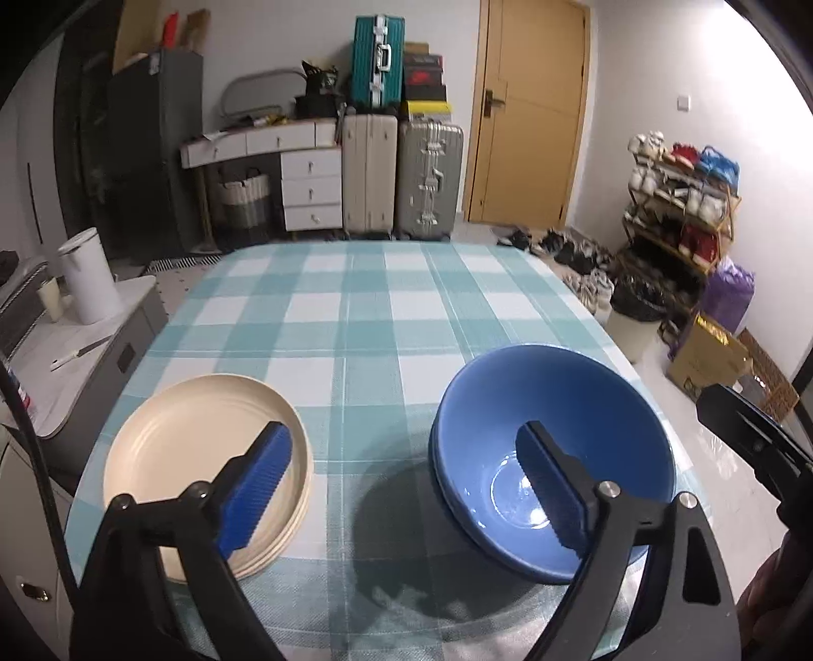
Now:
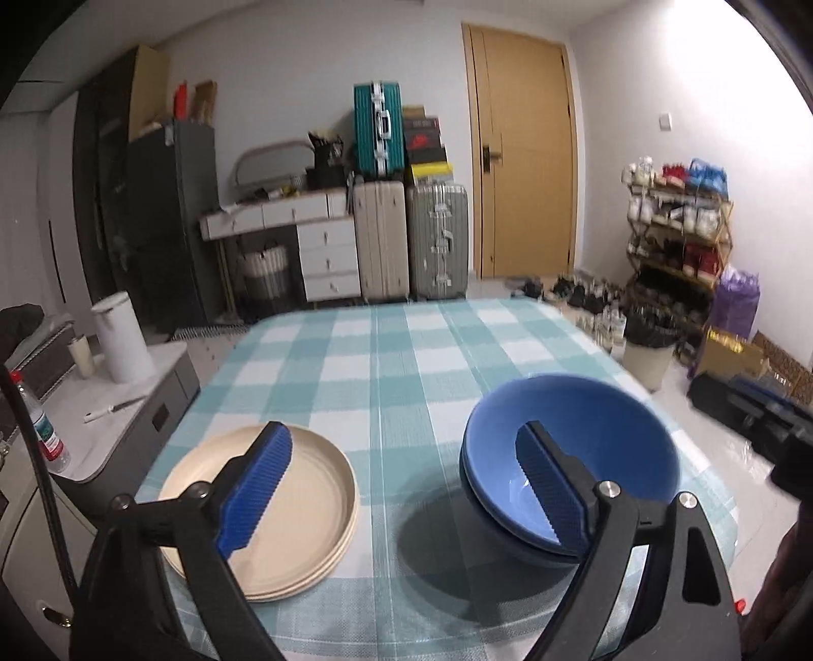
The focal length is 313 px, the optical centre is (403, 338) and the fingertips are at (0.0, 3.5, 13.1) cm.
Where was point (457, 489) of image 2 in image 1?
[424, 463]
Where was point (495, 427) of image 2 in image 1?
[476, 402]
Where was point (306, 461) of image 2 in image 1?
[258, 418]
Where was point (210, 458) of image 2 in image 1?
[164, 411]
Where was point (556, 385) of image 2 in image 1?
[548, 358]
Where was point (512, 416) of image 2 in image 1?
[496, 391]
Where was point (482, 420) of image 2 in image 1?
[462, 393]
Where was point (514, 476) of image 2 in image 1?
[490, 462]
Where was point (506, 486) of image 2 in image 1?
[478, 473]
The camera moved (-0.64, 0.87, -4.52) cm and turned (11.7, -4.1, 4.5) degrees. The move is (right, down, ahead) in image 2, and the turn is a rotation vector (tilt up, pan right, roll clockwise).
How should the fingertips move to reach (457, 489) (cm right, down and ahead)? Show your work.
Match in image 1: (424, 463)
Lens distortion: too large to triangulate
Estimated depth: about 26.7 cm
Right of the camera: about 5.1 cm
Down from the camera: about 14.2 cm
Offset = (right, down, depth) - fingertips = (5.1, 14.2, 26.7) - (0.0, 3.5, 13.1) = (5.1, 10.7, 13.6) cm
Between the fingers? no
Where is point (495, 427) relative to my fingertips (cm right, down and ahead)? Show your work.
Match in image 1: (476, 402)
Lens distortion: too large to triangulate
Estimated depth: about 23.4 cm
Right of the camera: about 7.3 cm
Down from the camera: about 7.0 cm
Offset = (right, down, depth) - fingertips = (7.3, 7.0, 23.4) - (0.0, 3.5, 13.1) = (7.3, 3.5, 10.3) cm
Between the fingers? no
